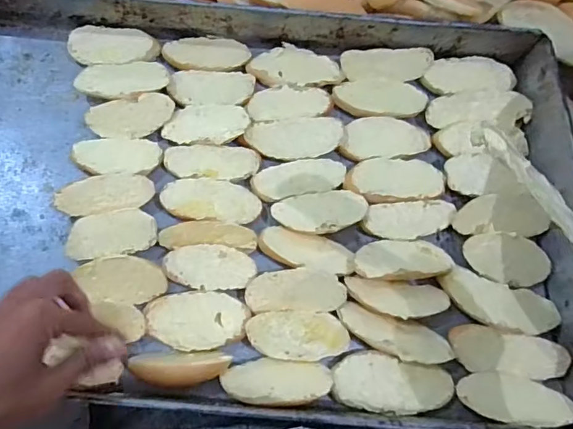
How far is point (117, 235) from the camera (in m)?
0.434
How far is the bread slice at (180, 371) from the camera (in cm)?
39.5
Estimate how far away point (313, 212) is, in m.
0.448
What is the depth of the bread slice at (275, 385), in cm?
39.3
